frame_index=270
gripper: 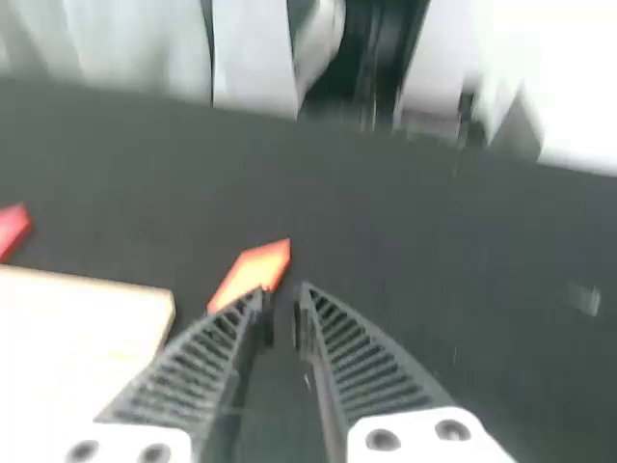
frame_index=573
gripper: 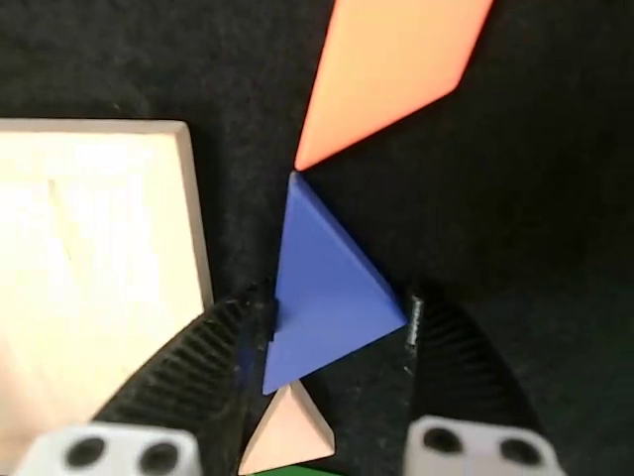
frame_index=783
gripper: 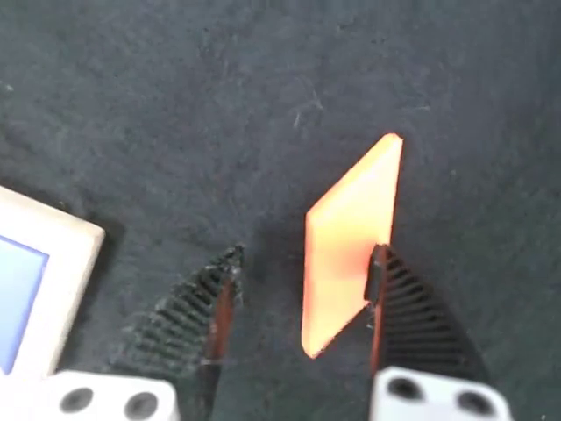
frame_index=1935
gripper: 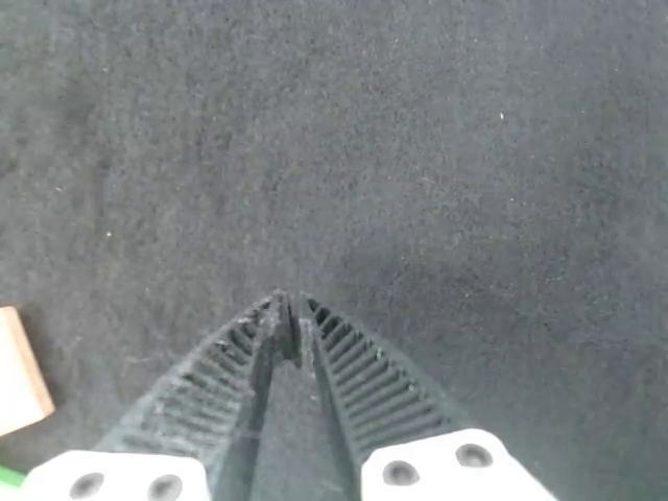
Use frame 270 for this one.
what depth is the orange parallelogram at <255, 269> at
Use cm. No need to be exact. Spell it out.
Thirty centimetres.
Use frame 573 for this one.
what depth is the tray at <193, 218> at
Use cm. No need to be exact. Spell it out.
Eleven centimetres.
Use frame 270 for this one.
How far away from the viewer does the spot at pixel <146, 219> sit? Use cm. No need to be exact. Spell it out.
Thirty-three centimetres.
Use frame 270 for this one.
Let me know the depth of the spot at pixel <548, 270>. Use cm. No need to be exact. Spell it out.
Thirty-two centimetres.
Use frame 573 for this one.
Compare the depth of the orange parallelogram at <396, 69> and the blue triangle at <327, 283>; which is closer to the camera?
The orange parallelogram.
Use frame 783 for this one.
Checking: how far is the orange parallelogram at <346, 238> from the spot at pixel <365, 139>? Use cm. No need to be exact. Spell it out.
Three centimetres.
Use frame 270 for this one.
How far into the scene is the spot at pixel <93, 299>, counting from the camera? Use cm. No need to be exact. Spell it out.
Twenty-eight centimetres.
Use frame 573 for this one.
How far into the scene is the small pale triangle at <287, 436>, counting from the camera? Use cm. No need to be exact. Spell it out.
Fifteen centimetres.
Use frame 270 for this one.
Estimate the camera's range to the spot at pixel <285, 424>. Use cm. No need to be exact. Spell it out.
Twenty-four centimetres.
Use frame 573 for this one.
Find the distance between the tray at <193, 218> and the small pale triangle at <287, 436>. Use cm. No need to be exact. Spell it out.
Eight centimetres.
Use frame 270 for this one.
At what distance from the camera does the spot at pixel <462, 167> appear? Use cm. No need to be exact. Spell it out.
Thirty-nine centimetres.
